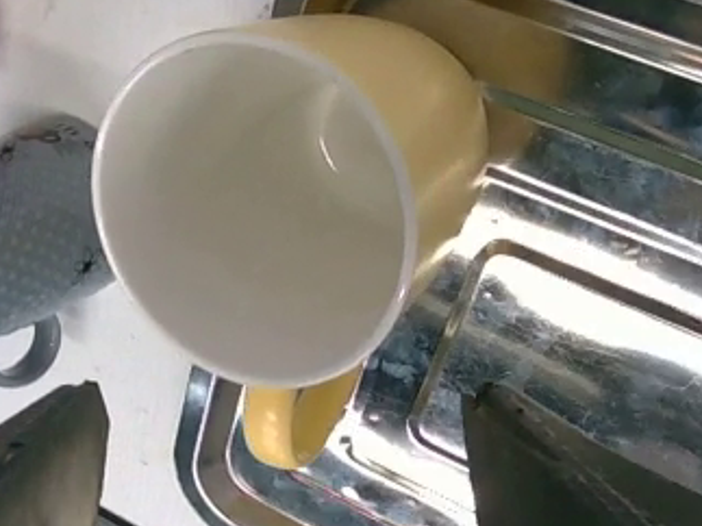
Input: what is distance of the spot at (424, 470) to the camera
Roughly is fine.
Output: Close to 32cm.
Input: what is distance of the spot at (424, 31) to the camera
Roughly is fine.
Output: Close to 26cm.
Input: what is distance of the spot at (403, 38) to the camera
Roughly is fine.
Output: Close to 22cm.
